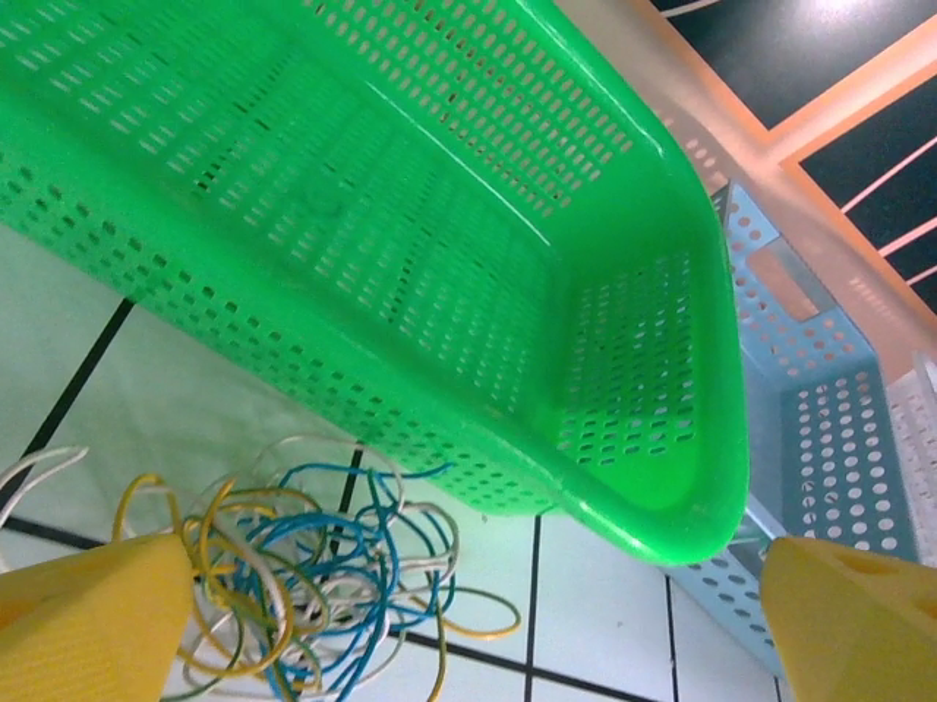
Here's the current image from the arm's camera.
Forward gap along the tool axis between gripper tips and the blue basket at (824, 457), in inches?
Approx. 11.3 inches.

You're trying to reach the blue basket at (824, 457). Move left or right?
Right.

Please state the horizontal and vertical adjustment that aligns the gripper's axis with the green basket at (415, 208). I need it in inches.
Left: 1.2 inches / up: 0.1 inches.

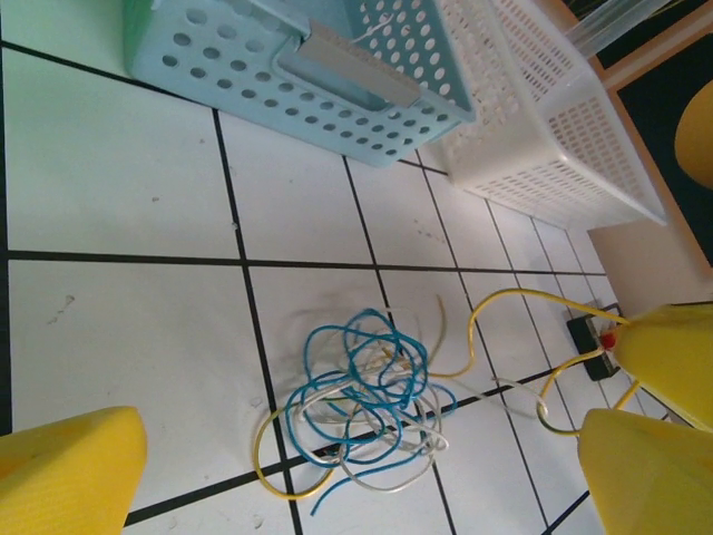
Forward gap along the tool axis between gripper tips and the blue basket at (358, 78), in inches?
Approx. 7.1 inches.

You're trying to reach the white basket at (548, 151). Move left or right?
Right.

Please state the horizontal and vertical adjustment that aligns the gripper's axis with the blue basket at (358, 78). I need it in inches.
Left: 0.0 inches / up: 2.4 inches.

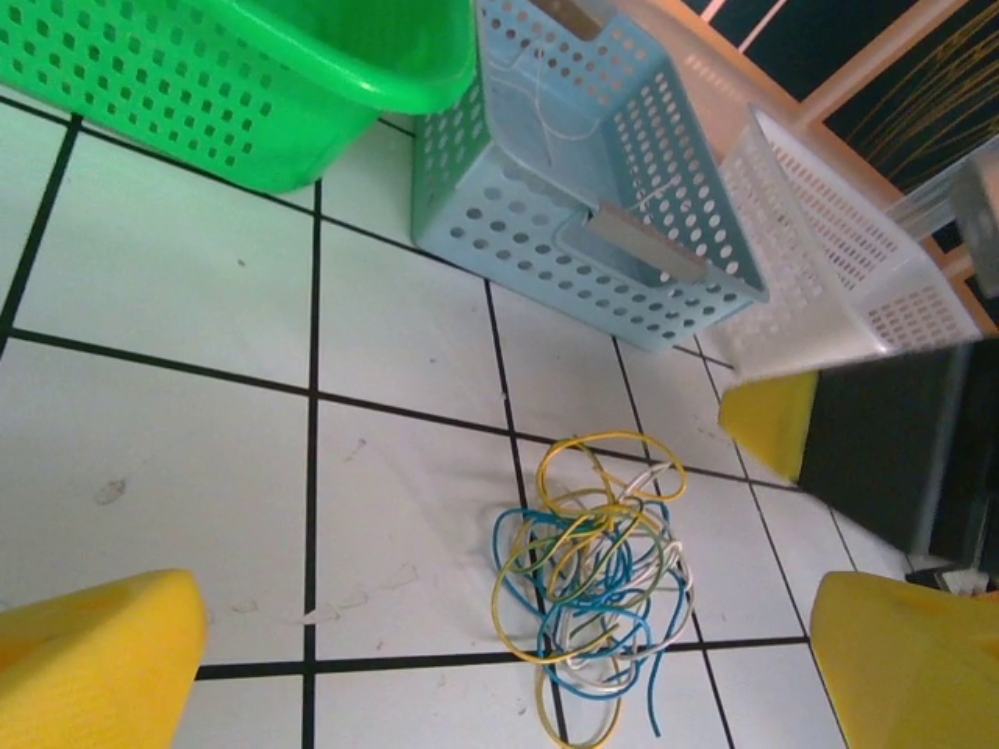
Forward gap along the tool axis between gripper tips and the blue basket at (567, 183), in inches?
Approx. 8.8 inches.

You're trying to reach the blue basket at (567, 183). Move left or right?
Right.

Please state the horizontal and vertical adjustment that aligns the gripper's axis with the green basket at (252, 89). I need it in inches.
Left: 3.5 inches / up: 2.6 inches.

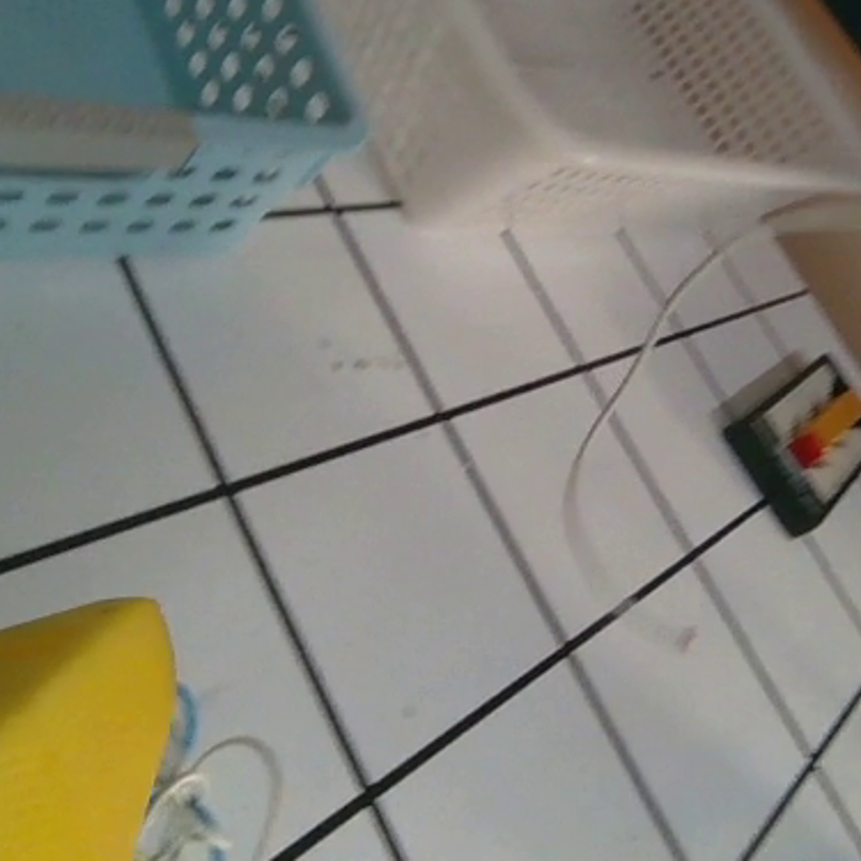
Forward gap along the tool axis between gripper tips and the blue basket at (56, 47), in inches?
Approx. 10.6 inches.

You're trying to reach the blue basket at (56, 47). Move left or right?
Left.

